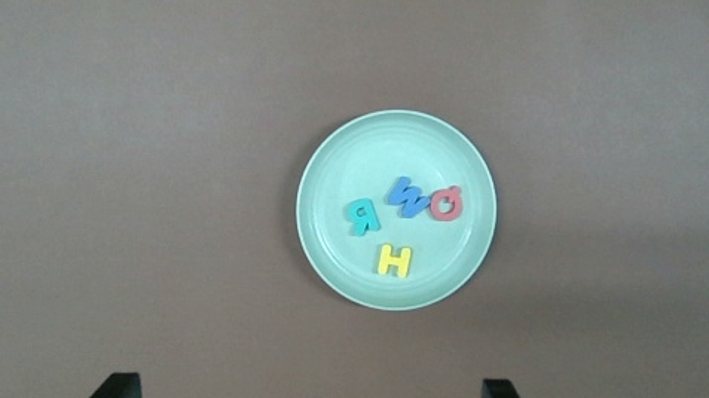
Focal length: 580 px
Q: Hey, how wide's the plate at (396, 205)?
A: 7.9 inches
